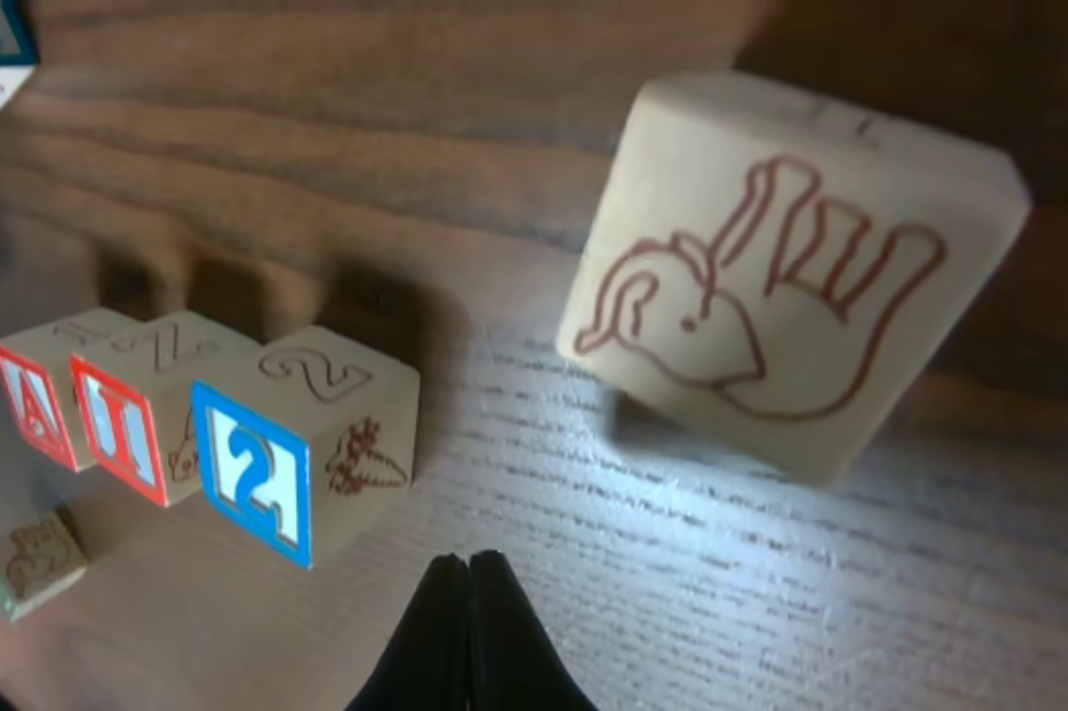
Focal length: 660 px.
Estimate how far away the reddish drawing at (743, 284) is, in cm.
5.5
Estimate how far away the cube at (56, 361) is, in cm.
17.5
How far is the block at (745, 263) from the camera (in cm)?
5.4
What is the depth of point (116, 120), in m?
0.153
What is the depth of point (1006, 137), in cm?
6.7
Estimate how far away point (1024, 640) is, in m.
0.083
